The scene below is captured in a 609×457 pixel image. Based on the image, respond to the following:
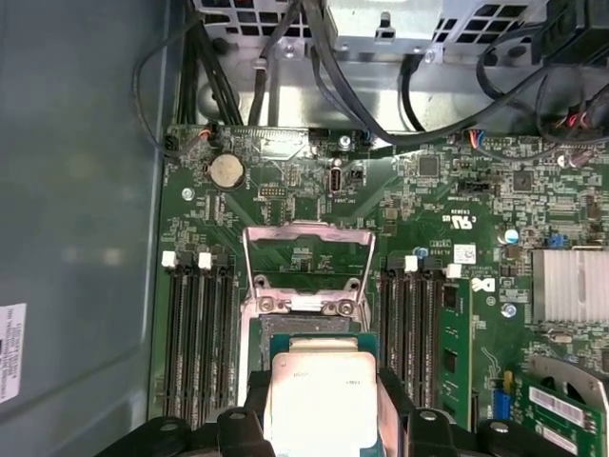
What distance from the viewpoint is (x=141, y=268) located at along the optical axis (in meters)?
0.210

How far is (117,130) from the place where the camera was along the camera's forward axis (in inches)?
7.03

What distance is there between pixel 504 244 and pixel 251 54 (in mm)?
204

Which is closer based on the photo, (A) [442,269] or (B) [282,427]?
(B) [282,427]

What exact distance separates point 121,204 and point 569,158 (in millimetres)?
261

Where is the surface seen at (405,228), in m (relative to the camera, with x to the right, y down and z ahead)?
(0.062, -0.002, 0.228)

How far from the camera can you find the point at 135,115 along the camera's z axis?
197 millimetres

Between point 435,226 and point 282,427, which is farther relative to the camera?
point 435,226

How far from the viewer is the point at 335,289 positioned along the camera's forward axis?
22.4 centimetres

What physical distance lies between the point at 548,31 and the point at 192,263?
0.216m

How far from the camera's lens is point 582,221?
0.228 metres

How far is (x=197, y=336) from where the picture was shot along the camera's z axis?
221 mm

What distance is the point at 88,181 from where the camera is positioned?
15.5 cm

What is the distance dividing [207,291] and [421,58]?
0.199 m

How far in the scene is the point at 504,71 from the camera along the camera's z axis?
0.825ft

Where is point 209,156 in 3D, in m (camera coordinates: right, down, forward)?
(-0.057, -0.047, 0.232)

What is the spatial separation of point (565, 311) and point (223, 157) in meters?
0.217

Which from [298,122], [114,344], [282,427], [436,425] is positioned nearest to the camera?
[436,425]

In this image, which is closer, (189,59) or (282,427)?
(282,427)

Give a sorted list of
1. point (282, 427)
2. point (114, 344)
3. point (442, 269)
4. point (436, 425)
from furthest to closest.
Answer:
point (442, 269) > point (114, 344) > point (282, 427) > point (436, 425)

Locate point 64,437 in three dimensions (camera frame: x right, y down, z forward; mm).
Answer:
(-94, 81, 147)

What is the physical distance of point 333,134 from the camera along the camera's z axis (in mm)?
234

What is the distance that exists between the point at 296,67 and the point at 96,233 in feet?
0.543
